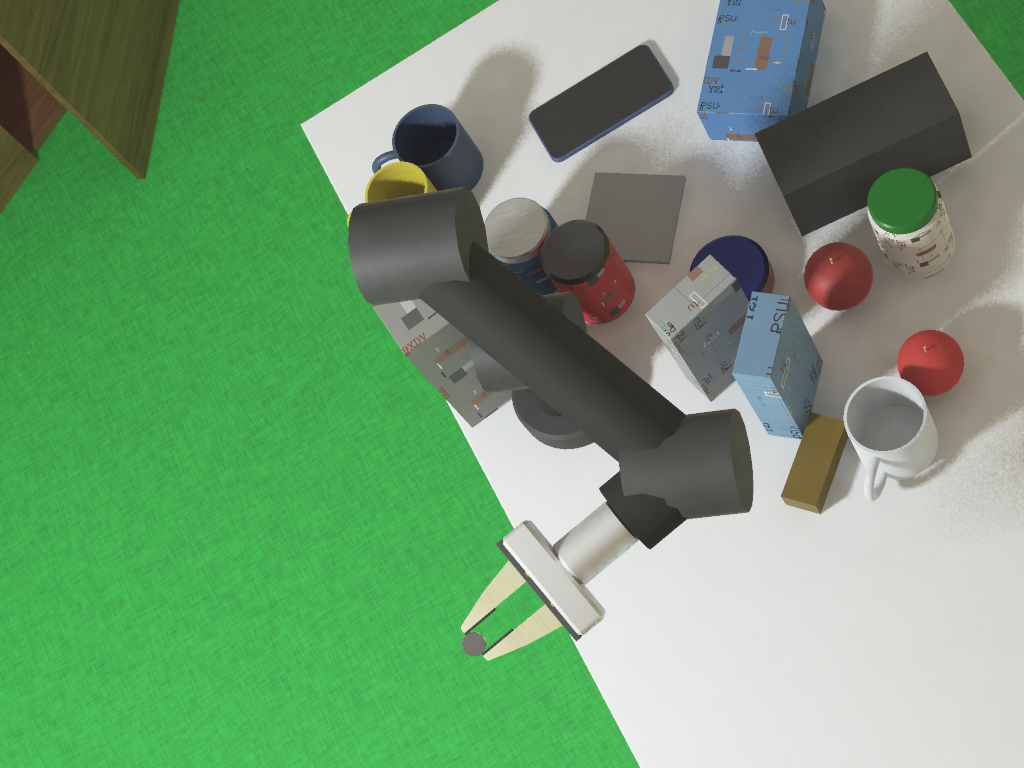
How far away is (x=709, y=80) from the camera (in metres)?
2.37

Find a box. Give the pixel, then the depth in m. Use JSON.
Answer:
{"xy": [777, 365], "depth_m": 2.123}

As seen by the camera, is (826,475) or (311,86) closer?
(826,475)

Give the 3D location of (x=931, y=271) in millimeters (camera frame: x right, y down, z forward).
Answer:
(426, -114, 2262)

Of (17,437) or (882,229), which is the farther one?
(17,437)

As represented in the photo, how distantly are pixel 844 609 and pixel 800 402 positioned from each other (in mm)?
210

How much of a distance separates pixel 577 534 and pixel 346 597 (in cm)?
138.5

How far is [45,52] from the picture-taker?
3.36 metres

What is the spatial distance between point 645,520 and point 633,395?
0.349 feet

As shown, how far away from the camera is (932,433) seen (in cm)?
217.6

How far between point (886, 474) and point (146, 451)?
5.151 feet

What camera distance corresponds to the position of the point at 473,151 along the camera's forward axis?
2468mm

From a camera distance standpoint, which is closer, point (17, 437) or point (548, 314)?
point (548, 314)

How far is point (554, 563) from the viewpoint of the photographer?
6.249 feet

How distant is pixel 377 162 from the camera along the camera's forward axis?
246.1cm

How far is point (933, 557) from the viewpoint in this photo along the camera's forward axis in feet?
7.11

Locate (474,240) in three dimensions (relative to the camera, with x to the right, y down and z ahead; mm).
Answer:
(-32, -124, 1919)

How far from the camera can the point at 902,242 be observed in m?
2.20
